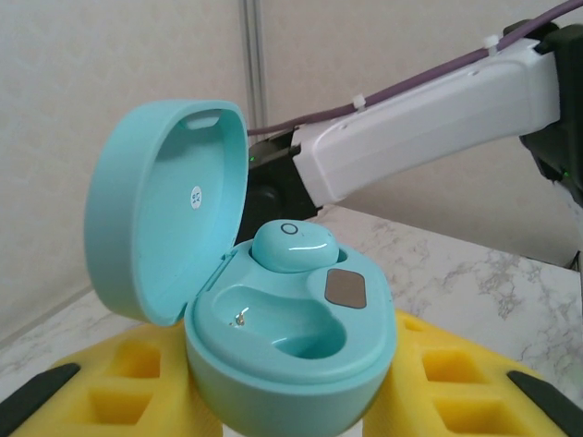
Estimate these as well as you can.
<question>i need the depth for the case located at 291,367
I need it in centimeters.</question>
<answer>Approx. 5.3 centimeters</answer>
<question>The case located at 291,367 to the surface at 566,265, how far (centimeters)?</question>
<answer>Approx. 84.7 centimeters</answer>
<question>Any idea how far the surface at 334,343 is from the seated bud located at 291,247 (centimeters)?</question>
<answer>Approx. 2.8 centimeters</answer>
<question>What's the camera's distance to the seated bud located at 291,247 (centimeters)?</question>
<answer>Approx. 8.6 centimeters</answer>
<question>depth of the surface at 443,60
I need it in centimeters.</question>
<answer>Approx. 66.2 centimeters</answer>
<question>Which of the surface at 566,265 or the surface at 334,343 is the shorter distance from the camera?</question>
<answer>The surface at 334,343</answer>
<question>So which is further, the surface at 552,304 or the surface at 190,154?</question>
<answer>The surface at 552,304</answer>
<question>Kindly provide the distance between the surface at 552,304 and the surface at 190,154. I need it in centimeters.</question>
<answer>Approx. 67.1 centimeters</answer>
